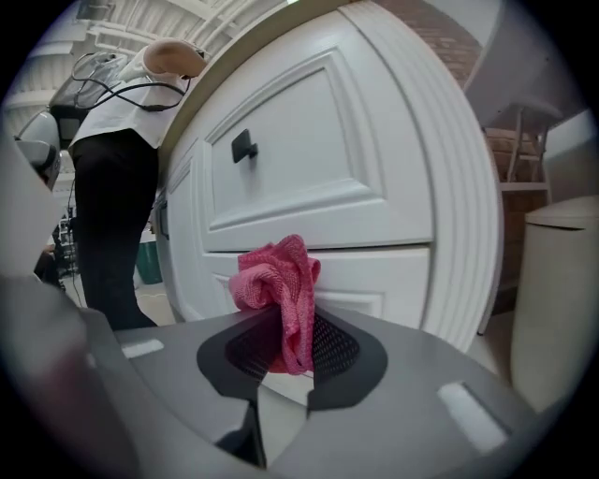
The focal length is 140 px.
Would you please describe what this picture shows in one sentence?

A gripper holds a crumpled pink cloth in front of a white cabinet with a dark knob, while a person in black trousers stands to the left.

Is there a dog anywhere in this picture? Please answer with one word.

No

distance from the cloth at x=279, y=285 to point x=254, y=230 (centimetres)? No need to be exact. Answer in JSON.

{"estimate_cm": 8}

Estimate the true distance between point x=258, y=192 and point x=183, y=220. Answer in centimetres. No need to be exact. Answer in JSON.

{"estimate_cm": 27}

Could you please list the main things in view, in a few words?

Gripper, pink cloth, white cabinet, person, bin

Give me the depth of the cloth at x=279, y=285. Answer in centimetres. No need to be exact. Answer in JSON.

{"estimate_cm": 10}

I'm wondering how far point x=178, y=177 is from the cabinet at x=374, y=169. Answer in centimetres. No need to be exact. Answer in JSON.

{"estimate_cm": 45}

